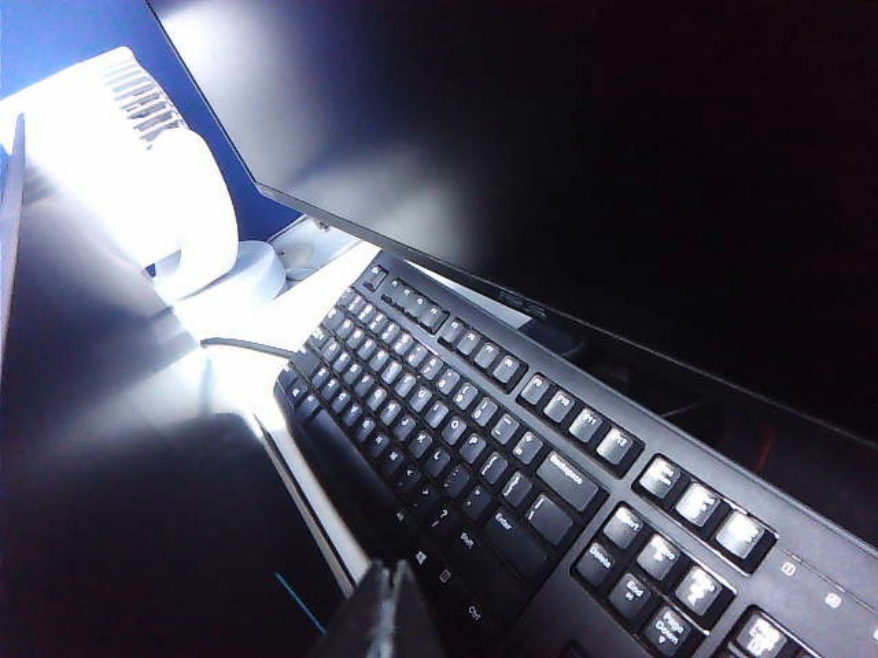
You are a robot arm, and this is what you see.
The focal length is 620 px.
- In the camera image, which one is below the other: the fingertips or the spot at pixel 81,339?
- The fingertips.
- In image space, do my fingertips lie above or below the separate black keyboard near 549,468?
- Below.
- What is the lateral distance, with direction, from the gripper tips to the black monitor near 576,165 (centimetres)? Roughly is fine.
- Right 4 centimetres.
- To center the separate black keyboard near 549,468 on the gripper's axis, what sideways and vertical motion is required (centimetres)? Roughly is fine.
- Right 6 centimetres, then down 14 centimetres.
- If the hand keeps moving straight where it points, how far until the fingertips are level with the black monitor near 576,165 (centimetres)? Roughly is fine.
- 12 centimetres.
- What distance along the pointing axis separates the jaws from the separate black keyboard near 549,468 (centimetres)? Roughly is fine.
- 17 centimetres.
